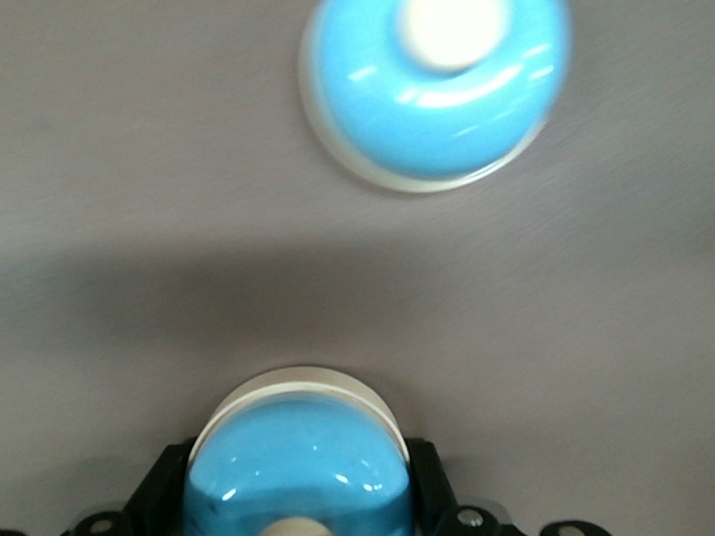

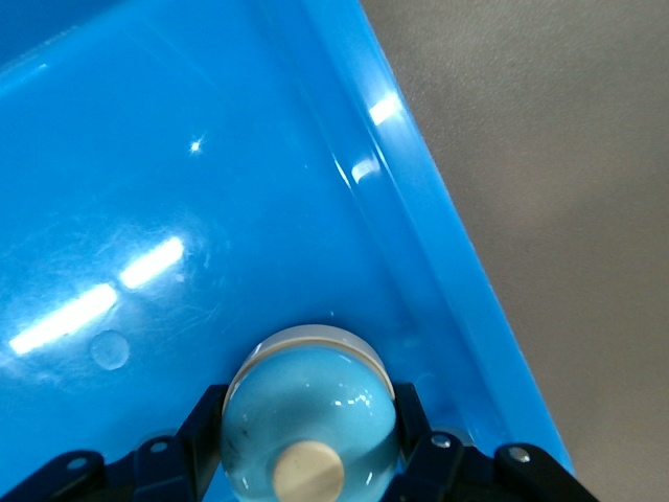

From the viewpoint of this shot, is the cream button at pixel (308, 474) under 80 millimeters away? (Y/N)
N
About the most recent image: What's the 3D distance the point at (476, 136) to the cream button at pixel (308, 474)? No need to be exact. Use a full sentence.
The 3D distance between the point at (476, 136) and the cream button at pixel (308, 474) comes to 128 millimeters.
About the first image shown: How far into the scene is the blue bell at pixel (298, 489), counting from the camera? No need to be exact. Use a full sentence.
The z-distance from the camera to the blue bell at pixel (298, 489) is 116 millimeters.
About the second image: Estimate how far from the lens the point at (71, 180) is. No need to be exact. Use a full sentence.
The point at (71, 180) lies at roughly 150 millimeters from the camera.
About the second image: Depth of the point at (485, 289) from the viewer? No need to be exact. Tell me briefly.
The depth of the point at (485, 289) is 126 millimeters.
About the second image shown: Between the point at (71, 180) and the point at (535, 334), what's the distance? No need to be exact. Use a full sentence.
In the real scene, the point at (71, 180) and the point at (535, 334) are separated by 189 millimeters, point to point.
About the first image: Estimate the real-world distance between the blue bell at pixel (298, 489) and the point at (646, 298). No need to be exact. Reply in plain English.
Straight-line distance, the blue bell at pixel (298, 489) to the point at (646, 298): 108 millimeters.
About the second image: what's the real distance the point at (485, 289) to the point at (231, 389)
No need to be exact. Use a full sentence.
The vector from the point at (485, 289) to the point at (231, 389) has a length of 90 millimeters.
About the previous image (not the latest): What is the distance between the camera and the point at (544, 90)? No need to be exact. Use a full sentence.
The distance from the camera to the point at (544, 90) is 118 millimeters.
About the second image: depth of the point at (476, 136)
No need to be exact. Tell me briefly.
The scene depth at the point at (476, 136) is 151 millimeters.
